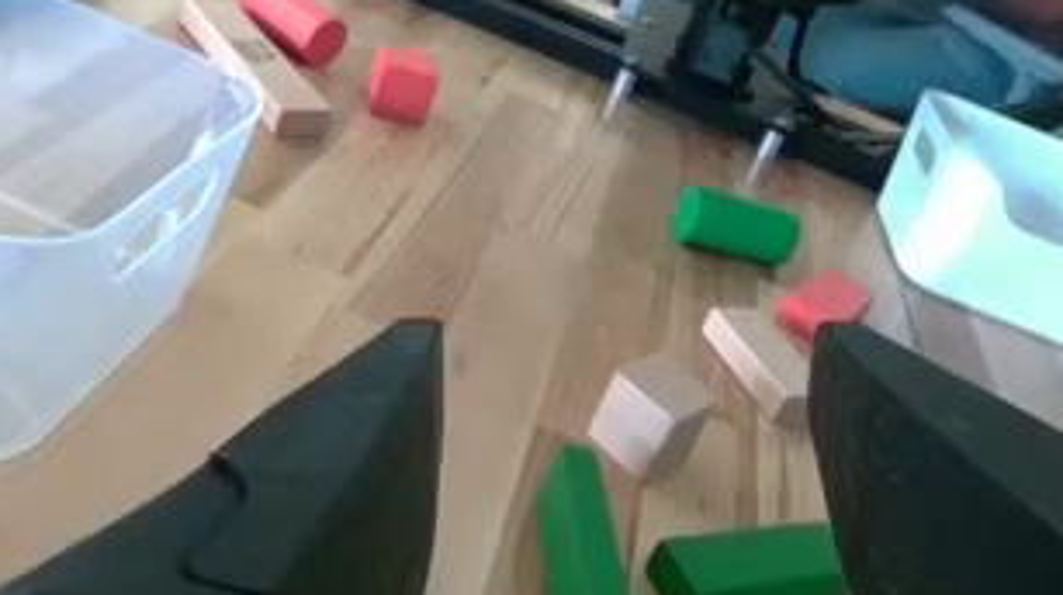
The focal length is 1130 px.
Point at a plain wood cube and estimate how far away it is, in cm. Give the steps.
Position in the image: (656, 403)
Endpoints: (625, 465), (675, 366)
Size in the image = √((675 − 625)² + (465 − 366)²) = 111 px
Physical size ≈ 4.0 cm
Depth = focal length × physical size / size in the image = 1130 × 4.0 / 111 = 40.7 cm
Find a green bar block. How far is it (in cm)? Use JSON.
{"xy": [586, 575], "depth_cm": 32.6}
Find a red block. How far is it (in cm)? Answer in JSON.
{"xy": [403, 74], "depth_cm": 60.2}
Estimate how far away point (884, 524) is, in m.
0.091
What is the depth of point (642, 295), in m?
0.532
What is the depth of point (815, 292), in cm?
57.3
